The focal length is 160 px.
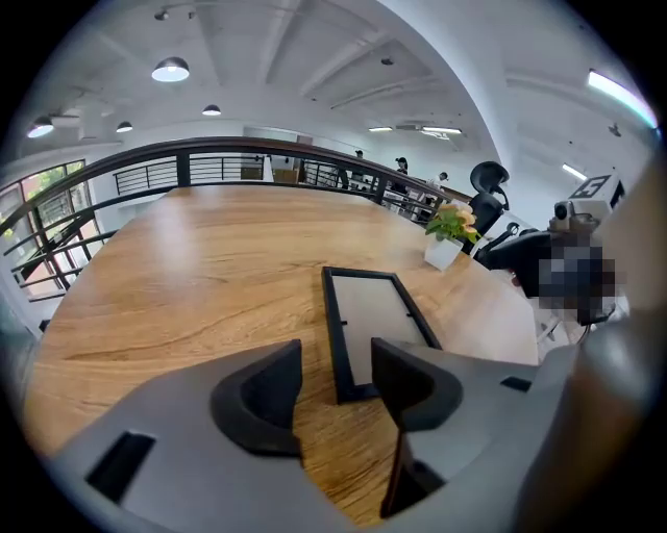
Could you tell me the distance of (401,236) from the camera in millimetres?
435

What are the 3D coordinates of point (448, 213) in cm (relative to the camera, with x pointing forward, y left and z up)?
(27.0, -23.4, 10.3)

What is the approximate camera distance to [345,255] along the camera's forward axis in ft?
0.886

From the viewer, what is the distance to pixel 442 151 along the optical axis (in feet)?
11.696

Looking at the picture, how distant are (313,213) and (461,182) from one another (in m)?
5.405

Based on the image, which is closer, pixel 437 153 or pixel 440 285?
pixel 440 285

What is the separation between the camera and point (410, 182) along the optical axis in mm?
1201

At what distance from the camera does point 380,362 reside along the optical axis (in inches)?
3.13

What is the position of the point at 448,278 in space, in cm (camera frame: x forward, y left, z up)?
(28.8, -24.3, -3.0)

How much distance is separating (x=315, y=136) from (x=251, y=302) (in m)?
6.517

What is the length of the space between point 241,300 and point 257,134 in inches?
260.63

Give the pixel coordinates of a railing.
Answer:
(207, 157)

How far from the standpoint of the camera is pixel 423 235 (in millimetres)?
520

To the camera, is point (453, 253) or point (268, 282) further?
point (453, 253)

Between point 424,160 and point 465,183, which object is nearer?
point 465,183

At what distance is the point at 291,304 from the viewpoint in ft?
0.524

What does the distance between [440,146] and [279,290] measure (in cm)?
594.6

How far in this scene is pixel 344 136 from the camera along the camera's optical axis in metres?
4.838
